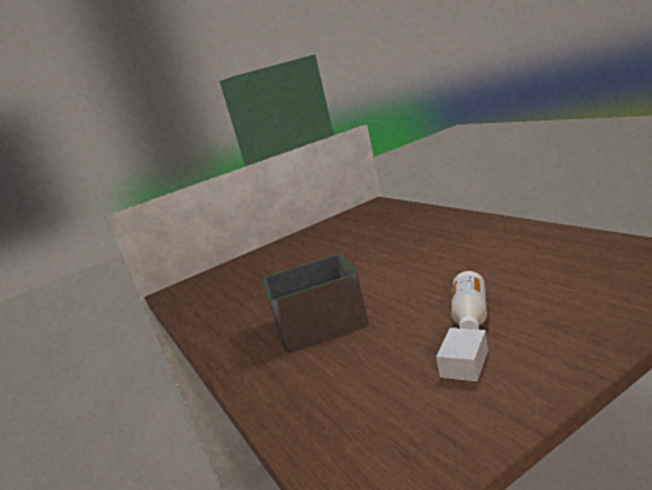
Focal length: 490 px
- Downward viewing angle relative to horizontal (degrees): 20 degrees
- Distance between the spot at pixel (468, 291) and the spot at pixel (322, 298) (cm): 25.6 centimeters
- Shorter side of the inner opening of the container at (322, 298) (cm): 11.5 centimeters
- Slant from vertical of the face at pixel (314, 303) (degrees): 0 degrees
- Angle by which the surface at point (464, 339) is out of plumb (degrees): 90 degrees
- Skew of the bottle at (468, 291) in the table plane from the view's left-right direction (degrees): 75 degrees
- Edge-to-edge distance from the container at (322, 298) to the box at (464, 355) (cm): 18.3 centimeters
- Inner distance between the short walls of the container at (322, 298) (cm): 16.2 centimeters
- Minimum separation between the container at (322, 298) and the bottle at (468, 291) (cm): 15.9 centimeters
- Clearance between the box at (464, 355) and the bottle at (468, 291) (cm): 1.5 centimeters
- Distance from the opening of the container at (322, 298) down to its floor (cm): 10.8 centimeters
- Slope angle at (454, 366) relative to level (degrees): 90 degrees
